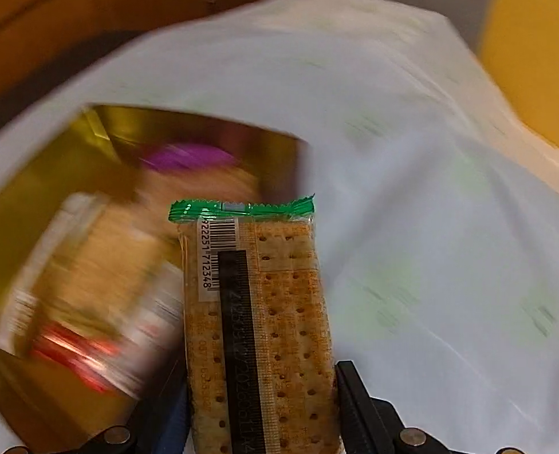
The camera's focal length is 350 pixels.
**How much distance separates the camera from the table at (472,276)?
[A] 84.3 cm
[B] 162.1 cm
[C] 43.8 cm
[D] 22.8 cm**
[D] 22.8 cm

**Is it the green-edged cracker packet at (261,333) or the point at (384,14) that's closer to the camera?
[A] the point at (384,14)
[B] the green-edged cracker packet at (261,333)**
[B] the green-edged cracker packet at (261,333)

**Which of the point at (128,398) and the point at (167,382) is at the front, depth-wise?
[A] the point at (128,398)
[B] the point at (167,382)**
[B] the point at (167,382)

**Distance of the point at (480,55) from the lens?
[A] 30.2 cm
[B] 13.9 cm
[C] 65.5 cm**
[C] 65.5 cm

